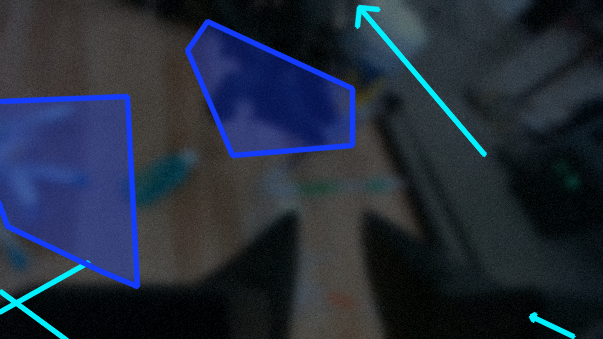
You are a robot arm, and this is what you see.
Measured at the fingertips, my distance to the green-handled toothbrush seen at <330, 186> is 24 cm.
